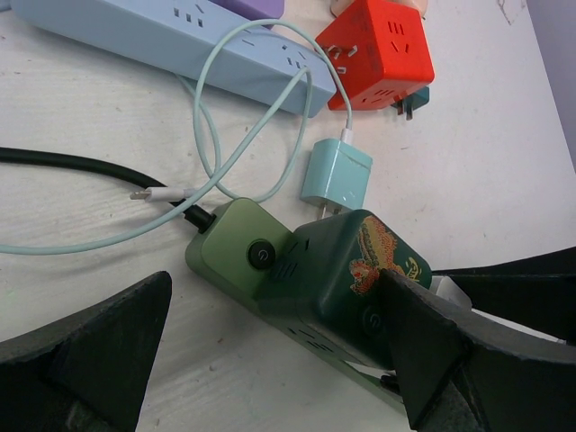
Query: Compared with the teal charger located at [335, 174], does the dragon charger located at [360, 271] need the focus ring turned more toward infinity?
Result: no
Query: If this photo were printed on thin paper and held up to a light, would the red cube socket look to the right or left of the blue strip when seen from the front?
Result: right
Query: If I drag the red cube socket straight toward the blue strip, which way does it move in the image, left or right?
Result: left
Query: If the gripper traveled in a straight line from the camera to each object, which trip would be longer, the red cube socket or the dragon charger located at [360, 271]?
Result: the red cube socket
